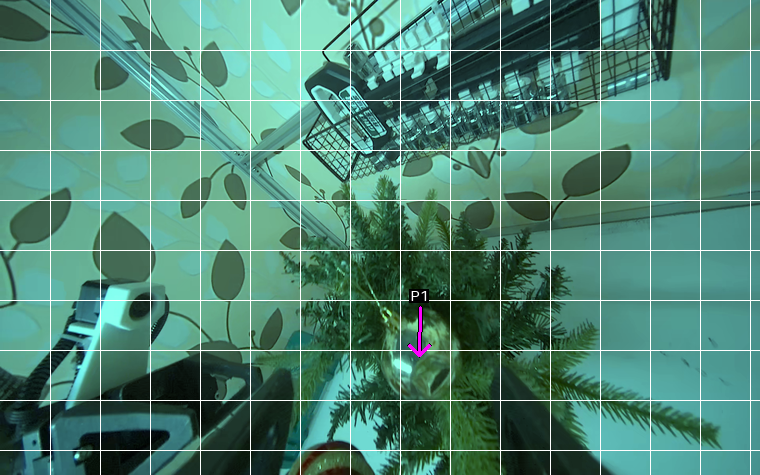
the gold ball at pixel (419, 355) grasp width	5.1 cm
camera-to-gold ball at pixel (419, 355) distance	16.9 cm
